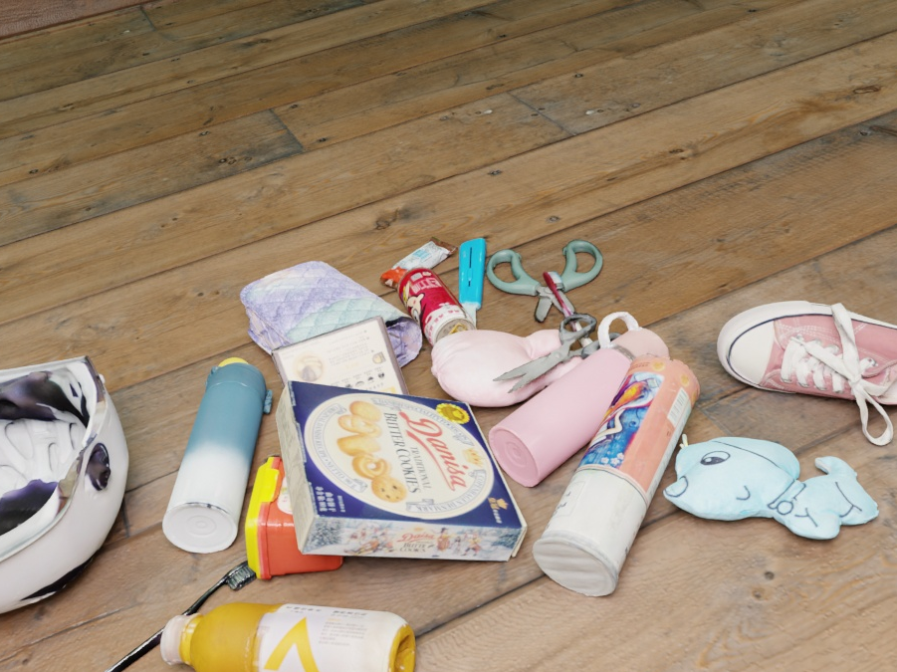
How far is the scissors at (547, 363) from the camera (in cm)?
91.7
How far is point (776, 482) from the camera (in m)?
0.745
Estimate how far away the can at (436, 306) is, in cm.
103.0
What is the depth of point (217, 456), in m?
0.849
